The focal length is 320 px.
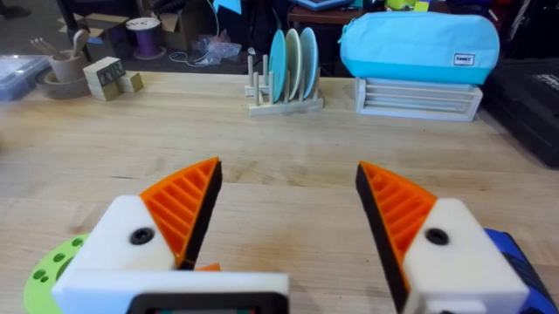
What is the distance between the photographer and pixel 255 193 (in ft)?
1.30

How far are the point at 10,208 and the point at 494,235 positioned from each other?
20.80 inches

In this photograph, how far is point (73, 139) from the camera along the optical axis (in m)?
0.48

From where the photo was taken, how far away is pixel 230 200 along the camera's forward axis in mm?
387

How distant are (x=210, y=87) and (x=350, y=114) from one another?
0.27 metres

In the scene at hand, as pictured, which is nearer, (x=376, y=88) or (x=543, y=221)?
(x=543, y=221)

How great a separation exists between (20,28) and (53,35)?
1.724ft

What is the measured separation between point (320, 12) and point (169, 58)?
200.1cm

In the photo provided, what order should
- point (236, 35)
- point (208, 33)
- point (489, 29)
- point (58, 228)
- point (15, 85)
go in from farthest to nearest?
point (208, 33)
point (236, 35)
point (15, 85)
point (489, 29)
point (58, 228)

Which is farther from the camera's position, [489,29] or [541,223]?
[489,29]

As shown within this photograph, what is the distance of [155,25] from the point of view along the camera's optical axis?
2919mm

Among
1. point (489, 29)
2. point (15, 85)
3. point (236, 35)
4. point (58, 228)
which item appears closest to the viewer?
point (58, 228)

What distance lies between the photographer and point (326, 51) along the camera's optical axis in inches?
60.52

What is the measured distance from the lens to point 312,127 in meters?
0.50

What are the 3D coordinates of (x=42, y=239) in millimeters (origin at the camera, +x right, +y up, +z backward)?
(-260, -94, -345)

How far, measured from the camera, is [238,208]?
14.81 inches

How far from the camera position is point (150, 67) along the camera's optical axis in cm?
279.2

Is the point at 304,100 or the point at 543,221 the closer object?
the point at 543,221

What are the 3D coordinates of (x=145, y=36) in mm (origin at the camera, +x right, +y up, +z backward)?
(-1250, 1059, -2894)

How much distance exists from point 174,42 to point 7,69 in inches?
106.11

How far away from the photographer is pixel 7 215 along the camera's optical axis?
37.1cm

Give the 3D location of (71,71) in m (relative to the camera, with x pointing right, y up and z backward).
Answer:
(-0.387, 0.149, -0.582)

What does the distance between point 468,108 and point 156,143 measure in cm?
48.6
